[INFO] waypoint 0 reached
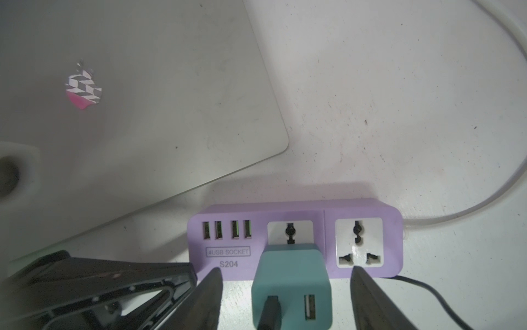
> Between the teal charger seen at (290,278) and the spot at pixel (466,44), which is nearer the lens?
teal charger seen at (290,278)
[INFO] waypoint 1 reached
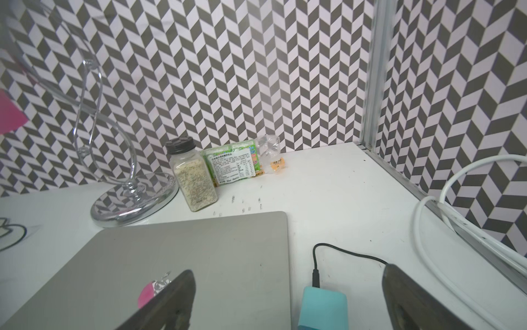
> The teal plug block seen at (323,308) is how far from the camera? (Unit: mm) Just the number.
161
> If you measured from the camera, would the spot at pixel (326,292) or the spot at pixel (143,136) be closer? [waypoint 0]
spot at pixel (326,292)
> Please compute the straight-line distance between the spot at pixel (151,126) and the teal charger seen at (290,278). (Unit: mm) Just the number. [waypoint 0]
151
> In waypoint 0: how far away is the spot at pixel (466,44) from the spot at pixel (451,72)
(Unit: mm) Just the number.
24
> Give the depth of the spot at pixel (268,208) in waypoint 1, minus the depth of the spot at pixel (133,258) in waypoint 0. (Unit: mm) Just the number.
154
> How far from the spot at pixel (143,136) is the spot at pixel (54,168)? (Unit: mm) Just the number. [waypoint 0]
82
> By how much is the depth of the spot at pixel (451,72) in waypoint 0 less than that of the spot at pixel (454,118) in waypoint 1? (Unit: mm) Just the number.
155
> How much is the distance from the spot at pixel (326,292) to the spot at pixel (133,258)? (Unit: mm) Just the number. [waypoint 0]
172
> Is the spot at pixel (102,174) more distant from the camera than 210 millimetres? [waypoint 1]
Yes.
